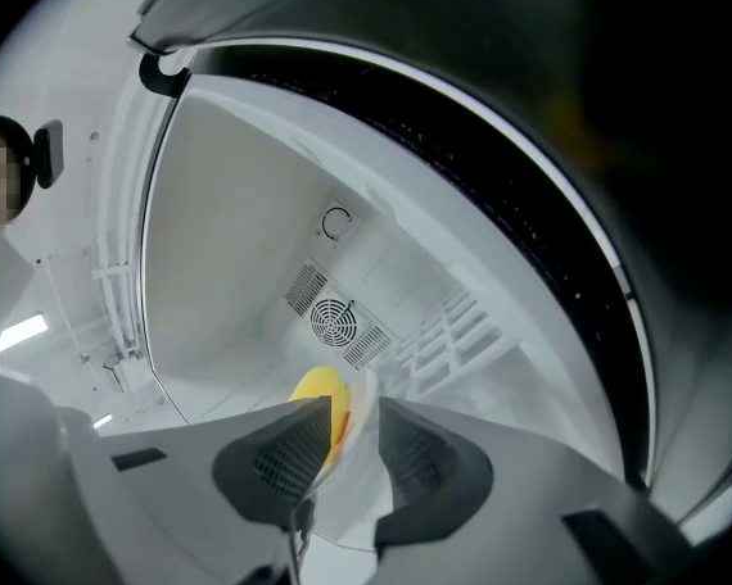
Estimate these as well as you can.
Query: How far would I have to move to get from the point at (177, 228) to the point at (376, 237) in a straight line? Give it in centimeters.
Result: About 22.3 cm
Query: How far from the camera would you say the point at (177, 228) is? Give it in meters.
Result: About 0.123 m
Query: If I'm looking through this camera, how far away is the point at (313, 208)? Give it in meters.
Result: About 0.261 m
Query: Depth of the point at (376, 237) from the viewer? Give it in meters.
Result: About 0.257 m
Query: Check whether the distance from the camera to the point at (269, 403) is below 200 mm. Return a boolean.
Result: False
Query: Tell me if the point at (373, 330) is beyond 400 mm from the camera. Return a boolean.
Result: False
